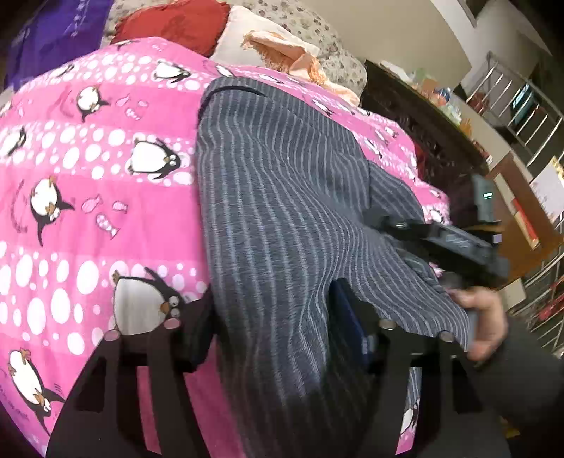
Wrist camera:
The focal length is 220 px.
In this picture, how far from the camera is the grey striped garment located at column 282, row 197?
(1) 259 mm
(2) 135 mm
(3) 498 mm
(2)

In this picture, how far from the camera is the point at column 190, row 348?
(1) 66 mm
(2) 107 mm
(1)

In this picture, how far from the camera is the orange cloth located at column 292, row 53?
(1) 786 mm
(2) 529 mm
(2)

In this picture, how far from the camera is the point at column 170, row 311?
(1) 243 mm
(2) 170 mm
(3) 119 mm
(3)

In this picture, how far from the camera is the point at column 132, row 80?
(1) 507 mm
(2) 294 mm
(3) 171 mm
(3)

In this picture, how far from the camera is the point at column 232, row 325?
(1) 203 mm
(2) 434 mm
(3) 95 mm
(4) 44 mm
(3)

